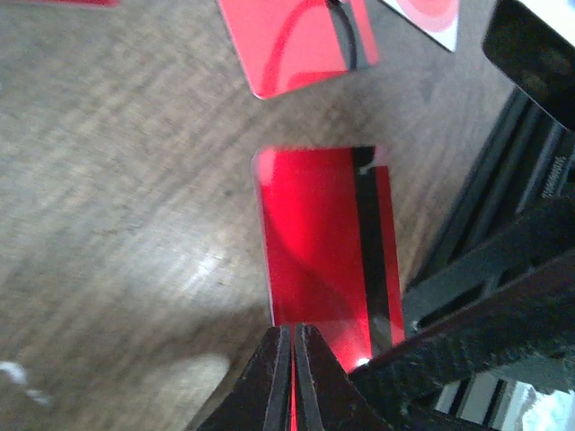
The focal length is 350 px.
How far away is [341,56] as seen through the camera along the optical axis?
111 mm

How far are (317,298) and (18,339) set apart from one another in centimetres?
7.2

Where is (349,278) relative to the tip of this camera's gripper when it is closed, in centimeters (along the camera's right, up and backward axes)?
(1.8, 1.6, -1.7)

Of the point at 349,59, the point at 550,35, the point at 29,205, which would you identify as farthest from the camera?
the point at 349,59

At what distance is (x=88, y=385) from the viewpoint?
0.072 meters

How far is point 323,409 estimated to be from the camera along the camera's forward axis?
5.5cm

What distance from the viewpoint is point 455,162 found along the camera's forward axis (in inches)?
5.94

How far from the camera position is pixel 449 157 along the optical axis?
0.486 ft

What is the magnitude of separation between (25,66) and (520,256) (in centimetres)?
14.7

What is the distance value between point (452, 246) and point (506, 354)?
0.287 ft

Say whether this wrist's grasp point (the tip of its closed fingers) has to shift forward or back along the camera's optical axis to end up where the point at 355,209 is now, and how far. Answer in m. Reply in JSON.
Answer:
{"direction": "forward", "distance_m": 0.020}

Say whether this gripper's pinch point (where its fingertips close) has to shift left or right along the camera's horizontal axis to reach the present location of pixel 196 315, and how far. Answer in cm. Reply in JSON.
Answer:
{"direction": "left", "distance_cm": 2.4}

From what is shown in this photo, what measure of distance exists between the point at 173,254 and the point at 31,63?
4.7 centimetres

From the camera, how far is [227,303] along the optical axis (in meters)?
0.090

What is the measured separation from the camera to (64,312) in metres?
0.069

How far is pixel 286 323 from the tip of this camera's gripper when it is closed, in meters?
0.007

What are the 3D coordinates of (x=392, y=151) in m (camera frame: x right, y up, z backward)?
(0.036, 0.024, -0.127)

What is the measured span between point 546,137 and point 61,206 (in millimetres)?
231

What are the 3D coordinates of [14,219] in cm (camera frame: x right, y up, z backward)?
(-5.2, 0.0, -6.5)

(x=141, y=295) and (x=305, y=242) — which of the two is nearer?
(x=141, y=295)

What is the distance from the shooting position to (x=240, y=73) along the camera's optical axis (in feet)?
0.301

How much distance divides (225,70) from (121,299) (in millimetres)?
60

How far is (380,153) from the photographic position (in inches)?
4.83

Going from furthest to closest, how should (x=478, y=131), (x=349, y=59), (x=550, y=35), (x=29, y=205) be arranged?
(x=478, y=131)
(x=349, y=59)
(x=550, y=35)
(x=29, y=205)

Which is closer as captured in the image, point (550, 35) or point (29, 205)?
point (29, 205)

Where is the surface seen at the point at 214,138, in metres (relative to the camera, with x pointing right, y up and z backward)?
(-0.019, 0.020, -0.088)

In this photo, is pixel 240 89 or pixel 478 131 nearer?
pixel 240 89
